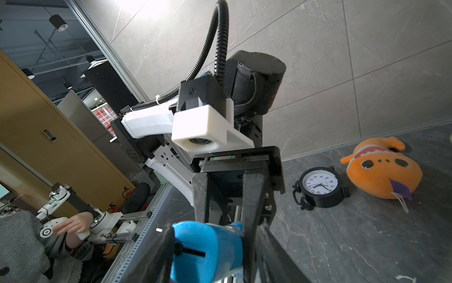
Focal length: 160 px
The orange plush — how far ahead of the fingertips along the approach axis? Roughly is fine. Reply in plain English.

214 millimetres from the fingertips.

How far across, left or right, is the orange plush from the jaws? Roughly is fine. Reply in plain English.

I'd say 347 millimetres to the right.

